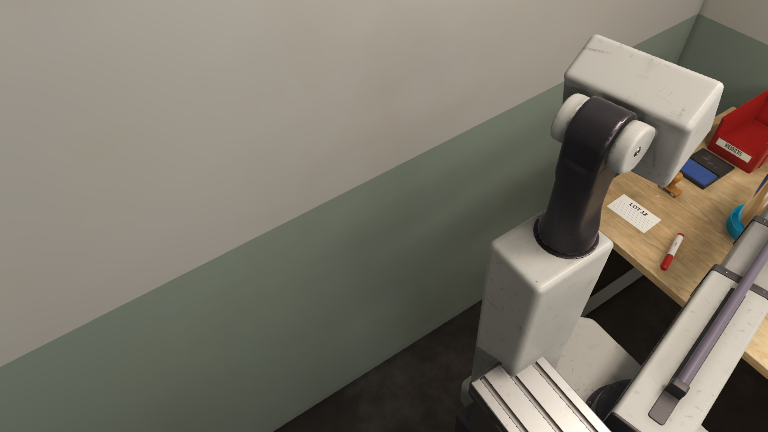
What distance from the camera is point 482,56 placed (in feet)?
4.050

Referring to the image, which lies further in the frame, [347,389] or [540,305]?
[347,389]

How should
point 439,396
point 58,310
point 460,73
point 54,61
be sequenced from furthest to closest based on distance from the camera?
point 439,396 > point 460,73 > point 58,310 > point 54,61

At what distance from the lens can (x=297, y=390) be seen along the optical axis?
187.3cm

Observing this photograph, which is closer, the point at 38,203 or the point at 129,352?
the point at 38,203

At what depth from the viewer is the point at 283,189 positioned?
3.809ft

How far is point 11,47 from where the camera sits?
27.54 inches

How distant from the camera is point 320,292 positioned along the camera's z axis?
152.6 cm

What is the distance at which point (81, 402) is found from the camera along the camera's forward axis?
126.1 centimetres

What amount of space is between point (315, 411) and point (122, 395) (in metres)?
0.874

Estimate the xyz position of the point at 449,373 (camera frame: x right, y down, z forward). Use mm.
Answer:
(274, 660, 2082)

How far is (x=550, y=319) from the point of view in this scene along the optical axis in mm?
589

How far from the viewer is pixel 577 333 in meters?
0.918

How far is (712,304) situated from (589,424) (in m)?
0.306

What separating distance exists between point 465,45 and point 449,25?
0.085 m

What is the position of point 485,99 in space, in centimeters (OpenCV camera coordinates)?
(27.6, -31.7, 135.1)

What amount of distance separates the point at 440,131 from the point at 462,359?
1159 millimetres

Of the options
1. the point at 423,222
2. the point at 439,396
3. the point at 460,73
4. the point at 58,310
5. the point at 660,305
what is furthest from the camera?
the point at 660,305

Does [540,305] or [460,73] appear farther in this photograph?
[460,73]

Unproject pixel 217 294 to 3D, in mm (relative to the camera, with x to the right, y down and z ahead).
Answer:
(-427, 201, 1274)

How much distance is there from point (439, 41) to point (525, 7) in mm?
256

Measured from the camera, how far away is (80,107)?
2.628ft

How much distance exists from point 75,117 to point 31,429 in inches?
34.81
